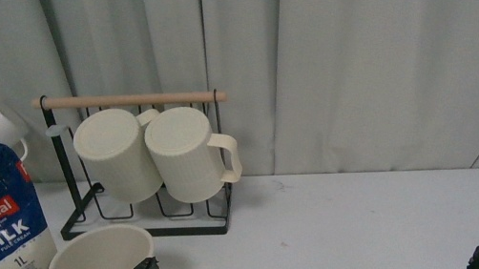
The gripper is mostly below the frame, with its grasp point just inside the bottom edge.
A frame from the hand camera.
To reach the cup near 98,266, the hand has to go left.
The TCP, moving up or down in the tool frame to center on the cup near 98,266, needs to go 212 millimeters down.
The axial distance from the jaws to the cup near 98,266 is 218 millimeters.
